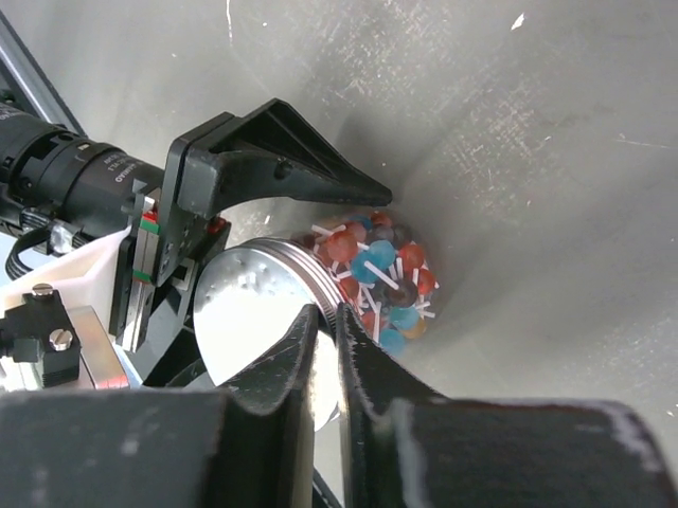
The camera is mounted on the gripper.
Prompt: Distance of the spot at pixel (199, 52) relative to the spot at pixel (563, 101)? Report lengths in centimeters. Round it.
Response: Around 24 cm.

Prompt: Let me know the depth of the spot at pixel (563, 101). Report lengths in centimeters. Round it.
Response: Its depth is about 18 cm.

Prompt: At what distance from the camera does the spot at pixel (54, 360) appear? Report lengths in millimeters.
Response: That's 110 mm.

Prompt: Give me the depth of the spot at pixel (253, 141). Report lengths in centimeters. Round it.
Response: Roughly 18 cm from the viewpoint.

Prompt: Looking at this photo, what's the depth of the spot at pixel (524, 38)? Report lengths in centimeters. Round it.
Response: Somewhere near 18 cm.

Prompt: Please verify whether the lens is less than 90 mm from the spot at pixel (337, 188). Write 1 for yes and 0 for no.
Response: 0

